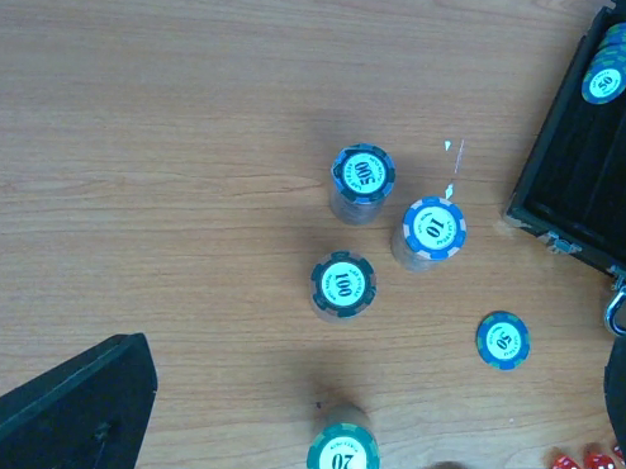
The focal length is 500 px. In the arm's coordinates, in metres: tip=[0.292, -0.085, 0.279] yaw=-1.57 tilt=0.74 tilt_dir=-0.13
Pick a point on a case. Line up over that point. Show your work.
Case: pixel (613, 190)
Spot straight below the gripper: (334, 345)
Offset right in the picture: about 0.219 m
Offset up in the picture: about 0.118 m
Picture right, in the arm's axes = (cos(yaw), sin(yaw)) = (cos(-1.57), sin(-1.57)) = (0.001, -1.000)
Picture up, in the arm's axes = (-sin(yaw), cos(yaw)) = (1.000, 0.001)
Move = offset right * picture right + offset up * picture up = 0.219 * (0.001, -1.000) + 0.118 * (1.000, 0.001) = (0.118, -0.219) m
Target = tip + move = (0.292, -0.085) + (0.118, -0.219) = (0.410, -0.304) m
Length of the move = sqrt(0.118^2 + (-0.219)^2) = 0.249 m
Lined up already (within 0.02 m)? 0.249 >= 0.02, so no
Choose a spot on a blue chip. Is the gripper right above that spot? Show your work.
Blue chip: pixel (503, 341)
Spot straight below the gripper: (334, 345)
Offset right in the picture: about 0.122 m
Offset up in the picture: about 0.003 m
Picture right, in the arm's axes = (cos(yaw), sin(yaw)) = (cos(-1.57), sin(-1.57)) = (0.001, -1.000)
Picture up, in the arm's axes = (-sin(yaw), cos(yaw)) = (1.000, 0.001)
Move = offset right * picture right + offset up * picture up = 0.122 * (0.001, -1.000) + 0.003 * (1.000, 0.001) = (0.003, -0.122) m
Target = tip + move = (0.292, -0.085) + (0.003, -0.122) = (0.295, -0.207) m
Length of the move = sqrt(0.003^2 + (-0.122)^2) = 0.122 m
Lined up (within 0.02 m)? 0.122 >= 0.02, so no
